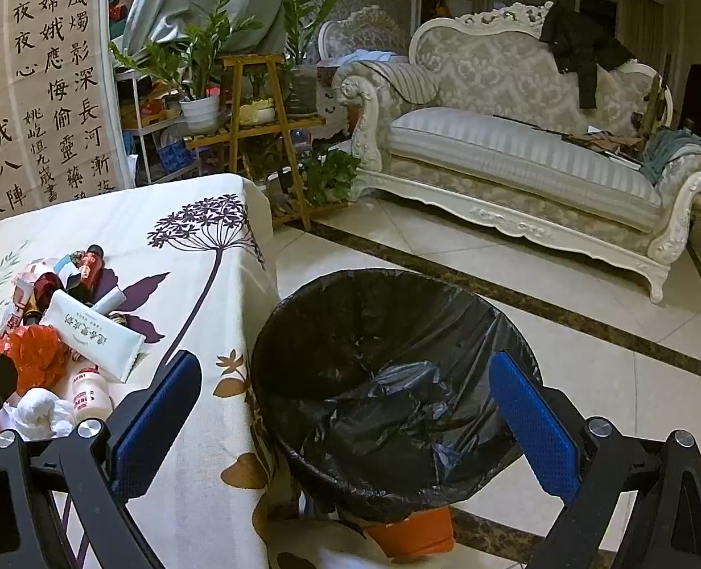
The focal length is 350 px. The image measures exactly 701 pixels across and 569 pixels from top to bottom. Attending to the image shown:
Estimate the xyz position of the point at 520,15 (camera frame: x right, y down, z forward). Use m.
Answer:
(1.021, -1.556, 1.430)

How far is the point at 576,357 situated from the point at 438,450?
945mm

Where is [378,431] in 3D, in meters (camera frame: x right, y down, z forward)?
(0.026, 0.140, 0.314)

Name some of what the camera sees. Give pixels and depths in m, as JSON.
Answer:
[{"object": "cream sofa", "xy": [526, 156], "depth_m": 1.203}, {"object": "wooden plant stand", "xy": [264, 116], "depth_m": 1.173}, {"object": "black bag", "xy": [391, 383], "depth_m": 0.391}]

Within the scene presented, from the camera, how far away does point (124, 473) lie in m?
0.059

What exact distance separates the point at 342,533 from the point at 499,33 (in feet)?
7.394

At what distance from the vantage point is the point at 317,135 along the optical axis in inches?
94.81

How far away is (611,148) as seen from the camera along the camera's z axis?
1.108 m

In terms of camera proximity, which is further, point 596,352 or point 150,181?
point 150,181

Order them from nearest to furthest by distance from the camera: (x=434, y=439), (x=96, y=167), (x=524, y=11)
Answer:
(x=434, y=439), (x=96, y=167), (x=524, y=11)

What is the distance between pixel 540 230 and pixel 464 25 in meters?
1.369

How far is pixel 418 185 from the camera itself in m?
1.538

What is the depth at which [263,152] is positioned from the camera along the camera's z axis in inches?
52.35

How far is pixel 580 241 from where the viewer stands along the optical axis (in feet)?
4.111

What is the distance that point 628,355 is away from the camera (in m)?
0.950

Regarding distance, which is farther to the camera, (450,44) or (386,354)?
(450,44)

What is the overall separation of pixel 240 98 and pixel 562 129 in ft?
5.215

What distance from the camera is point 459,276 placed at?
131.2 cm
